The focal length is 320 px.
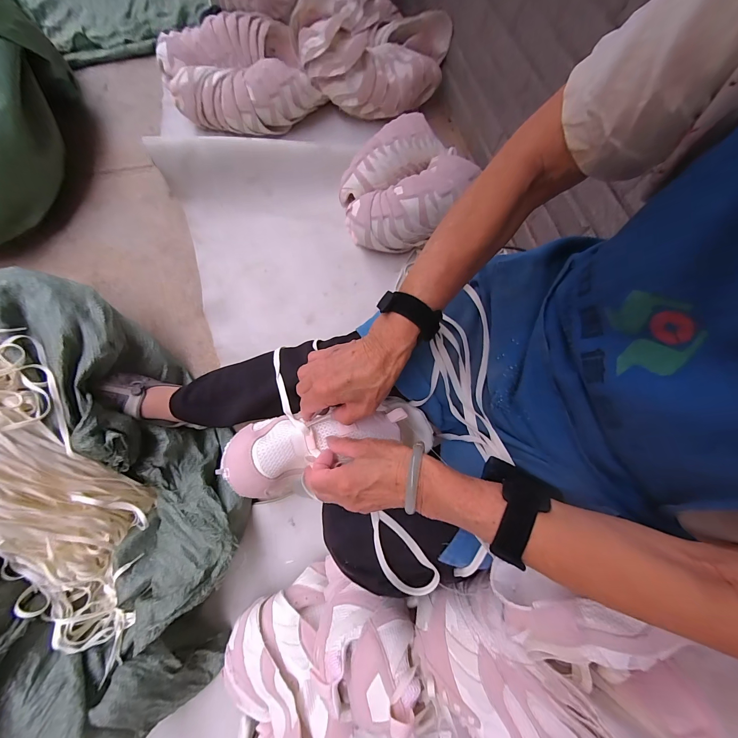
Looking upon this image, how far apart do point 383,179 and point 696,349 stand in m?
0.756

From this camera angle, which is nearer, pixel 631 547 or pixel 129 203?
pixel 631 547

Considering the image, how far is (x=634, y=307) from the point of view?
0.242 m

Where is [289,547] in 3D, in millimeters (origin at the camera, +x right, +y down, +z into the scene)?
(-158, 355, 632)

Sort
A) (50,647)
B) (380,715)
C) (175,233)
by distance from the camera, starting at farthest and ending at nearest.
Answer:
(175,233), (50,647), (380,715)

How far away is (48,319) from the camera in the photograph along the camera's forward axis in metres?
0.532

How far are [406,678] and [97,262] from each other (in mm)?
1050

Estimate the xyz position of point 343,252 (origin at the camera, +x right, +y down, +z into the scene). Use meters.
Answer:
(-0.068, -0.311, 0.848)

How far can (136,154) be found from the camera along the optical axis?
0.908 m

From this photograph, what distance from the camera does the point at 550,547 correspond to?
235 millimetres

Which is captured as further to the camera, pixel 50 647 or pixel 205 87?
pixel 205 87

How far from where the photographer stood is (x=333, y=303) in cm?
79.7

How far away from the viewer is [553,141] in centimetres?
24.4

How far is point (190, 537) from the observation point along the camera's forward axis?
21.39 inches

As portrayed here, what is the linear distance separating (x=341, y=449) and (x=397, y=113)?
1.080 metres

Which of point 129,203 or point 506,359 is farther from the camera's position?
point 129,203

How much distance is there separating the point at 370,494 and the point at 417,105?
1197 millimetres

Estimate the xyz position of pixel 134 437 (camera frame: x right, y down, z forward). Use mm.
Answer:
(-413, 121, 561)

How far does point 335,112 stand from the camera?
0.964 meters

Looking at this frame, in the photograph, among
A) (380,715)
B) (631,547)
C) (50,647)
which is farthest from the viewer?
(50,647)

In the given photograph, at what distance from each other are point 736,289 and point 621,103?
0.438ft

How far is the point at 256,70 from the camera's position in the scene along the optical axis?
860mm

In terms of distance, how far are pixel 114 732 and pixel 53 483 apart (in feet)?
1.209
